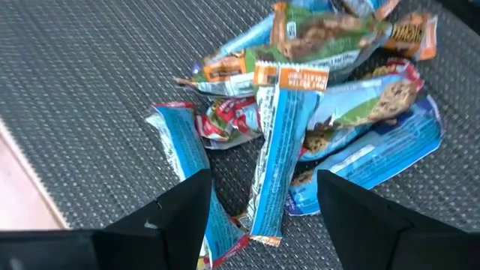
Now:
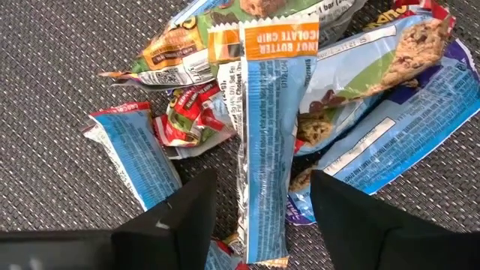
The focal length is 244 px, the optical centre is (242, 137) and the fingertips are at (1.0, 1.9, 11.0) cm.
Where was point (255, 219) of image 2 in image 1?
[264, 198]
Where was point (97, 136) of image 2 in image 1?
[154, 122]
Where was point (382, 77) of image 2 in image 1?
[368, 113]
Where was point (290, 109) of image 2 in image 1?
[301, 125]
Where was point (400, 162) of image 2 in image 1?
[374, 176]
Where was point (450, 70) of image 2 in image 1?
[420, 117]
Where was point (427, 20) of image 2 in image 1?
[403, 80]
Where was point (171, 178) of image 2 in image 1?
[205, 161]
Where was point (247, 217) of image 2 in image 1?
[259, 196]
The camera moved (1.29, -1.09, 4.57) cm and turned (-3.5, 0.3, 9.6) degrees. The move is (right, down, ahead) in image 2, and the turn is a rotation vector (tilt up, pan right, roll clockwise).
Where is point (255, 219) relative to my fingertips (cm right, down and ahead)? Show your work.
In image 1: (264, 198)
Lens distortion: small
Without the rotation = (264, 198) rotated by (3.5, -0.3, -9.6) degrees = (271, 178)
Shift in y = 178 - 219 = -41 px
Pixels from centre = 178 - 137 = 41 px
Depth = (focal length * move down - pixels from centre * move ahead) / shift = (244 * (-1.09) - 41 * 4.57) / (-41) = (-265.96 - 187.37) / (-41) = -453.33 / (-41) = 11.1 cm
Right of the camera = (x - centre x) * depth / focal length = (255 - 242) * 11.1 / 244 = 0.6 cm
Down from the camera = (y - centre y) * depth / focal length = (219 - 137) * 11.1 / 244 = 3.7 cm
Offset = (right, down, depth) - fingertips = (0.6, 3.7, 11.1) - (1.0, 1.9, 11.0) = (-0.4, 1.8, 0.1) cm
Between the fingers? maybe
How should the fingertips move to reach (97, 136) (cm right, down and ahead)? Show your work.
In image 1: (154, 122)
Lens distortion: small
Without the rotation = (154, 122) rotated by (3.5, -0.3, -9.6) degrees = (150, 122)
Shift in x = 150 - 97 = 53 px
Pixels from centre = 150 - 242 = -92 px
Depth = (focal length * move right - pixels from centre * move ahead) / shift = (244 * 1.29 - (-92) * 4.57) / 53 = (314.76 - (-420.44)) / 53 = 735.2 / 53 = 13.9 cm
Right of the camera = (x - centre x) * depth / focal length = (97 - 242) * 13.9 / 244 = -8.3 cm
Down from the camera = (y - centre y) * depth / focal length = (136 - 137) * 13.9 / 244 = -0.1 cm
Offset = (right, down, depth) - fingertips = (-8.3, -0.1, 13.9) - (1.0, 1.9, 11.0) = (-9.3, -2.0, 2.9) cm
Between the fingers? no
